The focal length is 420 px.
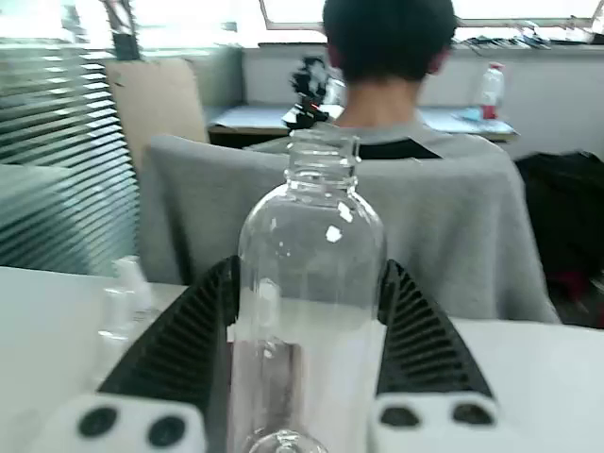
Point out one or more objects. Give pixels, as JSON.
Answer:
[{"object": "smooth clear bottle", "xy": [312, 208]}]

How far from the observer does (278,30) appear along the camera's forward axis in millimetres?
2046

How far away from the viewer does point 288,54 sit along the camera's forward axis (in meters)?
2.01

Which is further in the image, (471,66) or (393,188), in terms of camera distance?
(471,66)

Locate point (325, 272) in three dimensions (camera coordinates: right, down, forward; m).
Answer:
(0.004, 0.014, 0.126)

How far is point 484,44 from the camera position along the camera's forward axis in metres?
1.95

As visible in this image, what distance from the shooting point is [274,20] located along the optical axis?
2039 mm

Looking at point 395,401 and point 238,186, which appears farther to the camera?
point 238,186

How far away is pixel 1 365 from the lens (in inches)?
19.41

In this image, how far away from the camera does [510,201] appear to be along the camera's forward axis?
18.13 inches

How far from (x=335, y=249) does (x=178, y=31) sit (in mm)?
1664

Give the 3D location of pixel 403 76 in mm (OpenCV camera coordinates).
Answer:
(128, -208, 592)

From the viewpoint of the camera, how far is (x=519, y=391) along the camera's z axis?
0.43m

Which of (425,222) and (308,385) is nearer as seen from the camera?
(308,385)

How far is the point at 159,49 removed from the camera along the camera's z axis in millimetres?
1442

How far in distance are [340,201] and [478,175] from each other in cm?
36.8

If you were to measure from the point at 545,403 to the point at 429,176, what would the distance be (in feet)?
0.82

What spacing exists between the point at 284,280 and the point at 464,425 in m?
0.07
